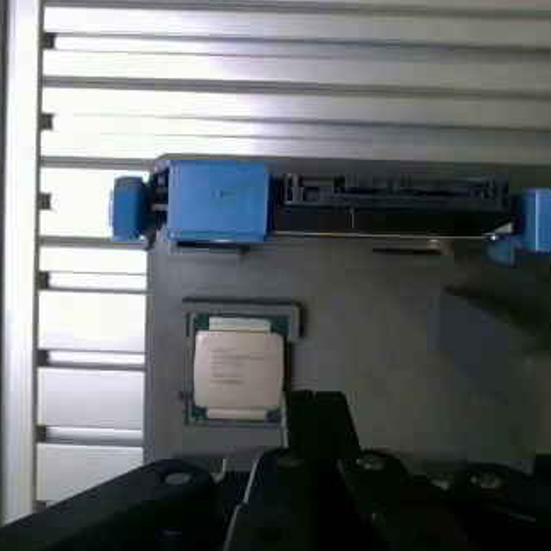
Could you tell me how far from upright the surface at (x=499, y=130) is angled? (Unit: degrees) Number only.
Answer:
90
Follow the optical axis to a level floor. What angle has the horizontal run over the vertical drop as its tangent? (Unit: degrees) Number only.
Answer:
7
